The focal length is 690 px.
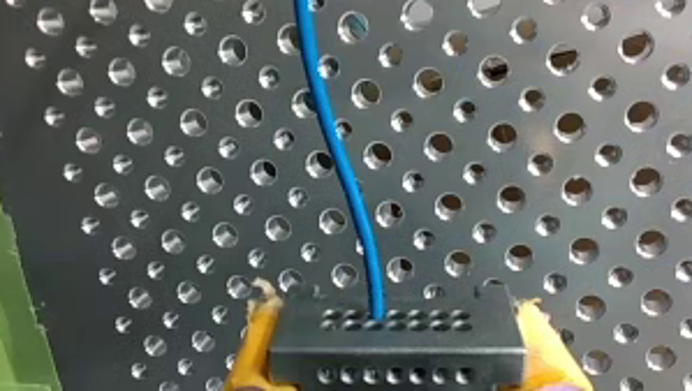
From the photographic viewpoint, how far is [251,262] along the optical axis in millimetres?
249

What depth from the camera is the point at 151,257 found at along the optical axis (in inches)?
10.14

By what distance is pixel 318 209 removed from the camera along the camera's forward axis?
0.775 ft

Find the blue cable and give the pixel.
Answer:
(339, 156)

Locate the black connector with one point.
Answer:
(396, 338)

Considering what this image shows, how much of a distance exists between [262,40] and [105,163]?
0.074 meters

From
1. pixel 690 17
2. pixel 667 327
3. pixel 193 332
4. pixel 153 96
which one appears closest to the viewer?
pixel 690 17

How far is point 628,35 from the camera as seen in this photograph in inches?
7.83

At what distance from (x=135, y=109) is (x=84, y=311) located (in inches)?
3.31

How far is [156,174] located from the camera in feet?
0.811

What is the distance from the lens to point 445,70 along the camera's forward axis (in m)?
0.213

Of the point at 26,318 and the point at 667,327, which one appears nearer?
the point at 667,327

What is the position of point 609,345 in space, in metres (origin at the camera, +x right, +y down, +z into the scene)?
(0.088, 0.050, 0.225)

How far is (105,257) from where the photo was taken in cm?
26.2

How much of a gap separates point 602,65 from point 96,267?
0.624 ft

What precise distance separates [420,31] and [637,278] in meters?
0.104

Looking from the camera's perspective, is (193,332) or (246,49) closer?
(246,49)

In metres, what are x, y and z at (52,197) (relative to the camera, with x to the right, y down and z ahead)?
(-0.106, 0.001, 0.260)

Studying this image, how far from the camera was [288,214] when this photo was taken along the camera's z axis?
23.9 cm
